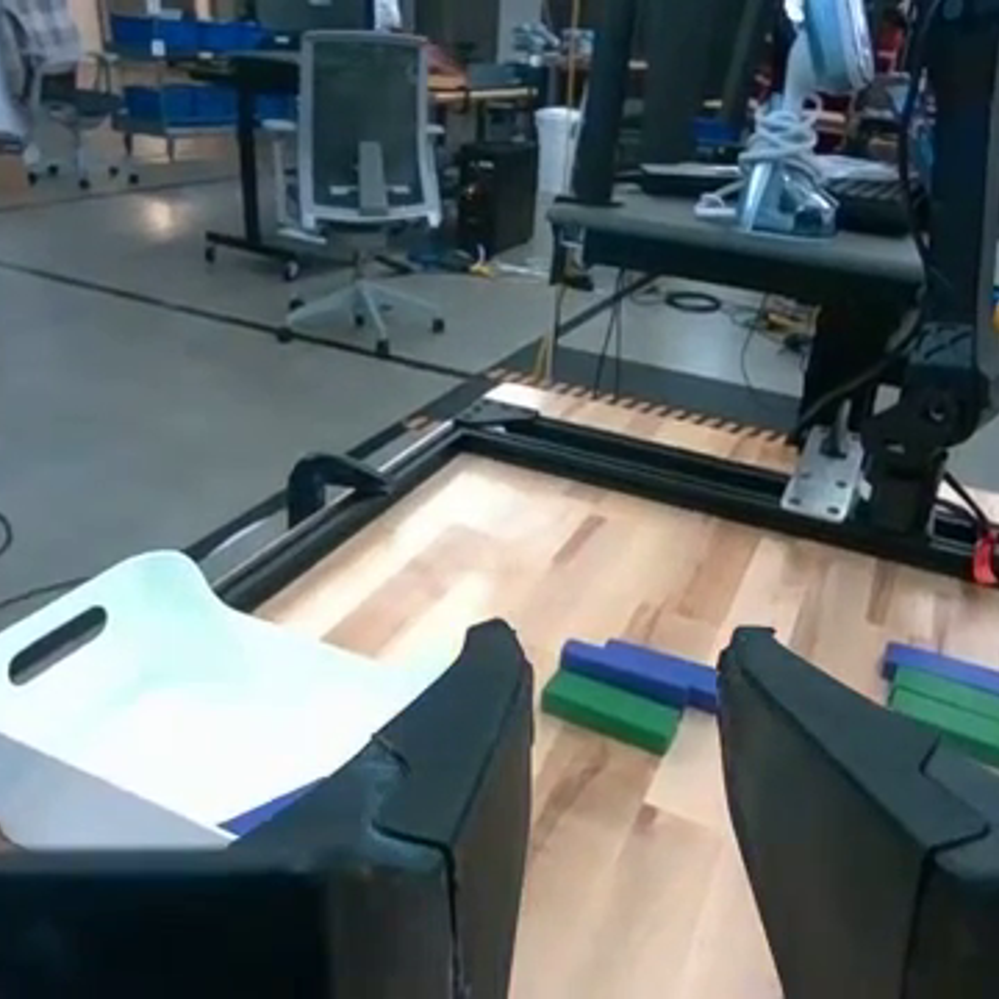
Q: sideways and vertical correction to aim the gripper at the white bin at pixel (201, 709)? (Unit: cm)
A: 19.6 to the left, 20.9 down
Q: How far does the arm still need to advance before the fingertips are even with the white bin at pixel (201, 709)? (Unit: cm)
A: 31.7
